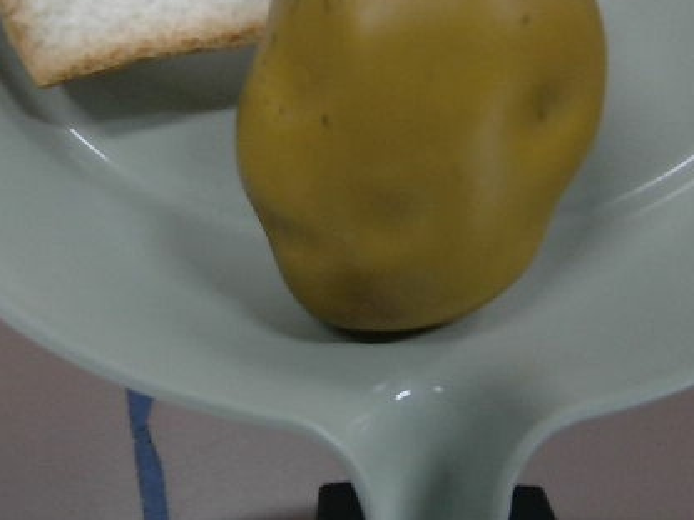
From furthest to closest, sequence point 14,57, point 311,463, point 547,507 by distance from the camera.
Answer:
point 311,463 → point 14,57 → point 547,507

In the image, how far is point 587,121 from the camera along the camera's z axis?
0.444ft

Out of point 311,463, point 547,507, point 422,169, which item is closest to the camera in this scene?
point 422,169

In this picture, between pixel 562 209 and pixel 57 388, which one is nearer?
pixel 562 209

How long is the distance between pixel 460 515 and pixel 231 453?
18.8 cm

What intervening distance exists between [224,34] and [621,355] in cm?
10.1

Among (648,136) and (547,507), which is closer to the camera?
(547,507)

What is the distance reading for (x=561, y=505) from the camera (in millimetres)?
303

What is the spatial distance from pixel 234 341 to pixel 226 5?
0.068 meters

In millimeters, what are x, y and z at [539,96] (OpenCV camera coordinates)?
(31, -27, 125)

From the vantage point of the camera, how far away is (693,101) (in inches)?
6.59

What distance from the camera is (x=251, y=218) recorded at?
0.596 ft

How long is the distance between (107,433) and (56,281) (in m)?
0.182

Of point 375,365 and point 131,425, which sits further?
point 131,425

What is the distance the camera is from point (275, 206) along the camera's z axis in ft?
0.456

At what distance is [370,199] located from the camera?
12.9 cm

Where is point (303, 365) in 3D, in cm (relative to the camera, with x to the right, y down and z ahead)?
(-0.9, 2.1, 15.4)

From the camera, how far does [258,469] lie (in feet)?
1.017

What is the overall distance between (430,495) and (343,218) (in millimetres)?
52

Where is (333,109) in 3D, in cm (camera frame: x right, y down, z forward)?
(-0.2, -2.4, 12.4)

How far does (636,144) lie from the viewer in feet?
0.561

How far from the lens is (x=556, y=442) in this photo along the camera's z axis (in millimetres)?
299

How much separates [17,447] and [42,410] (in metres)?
0.020
